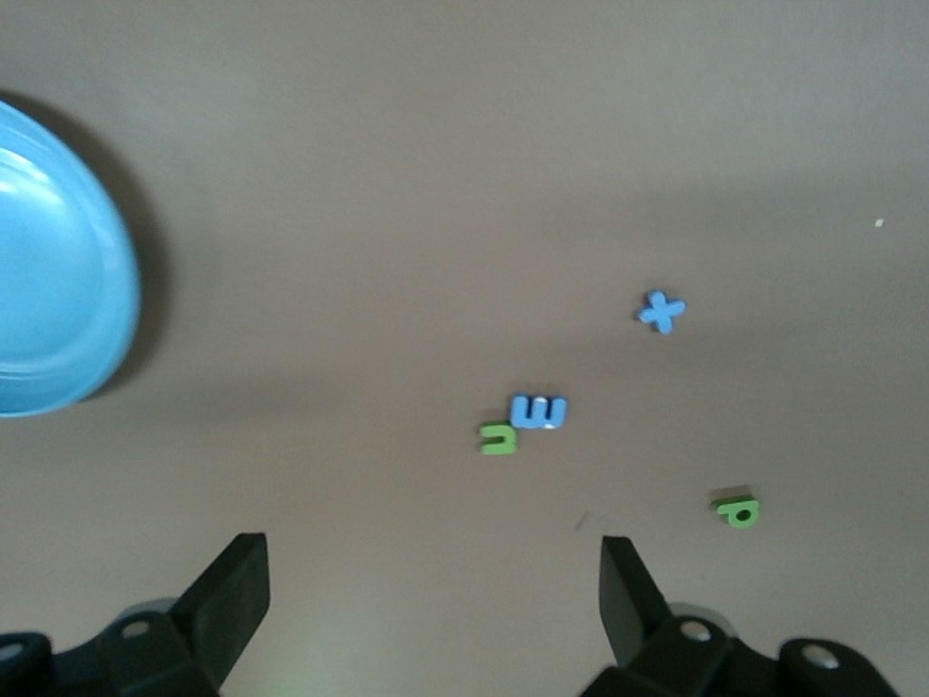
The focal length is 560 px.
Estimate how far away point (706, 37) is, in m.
0.326
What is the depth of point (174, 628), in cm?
10.8
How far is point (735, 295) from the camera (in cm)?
38.1
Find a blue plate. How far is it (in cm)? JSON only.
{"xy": [68, 272], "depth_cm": 35.0}
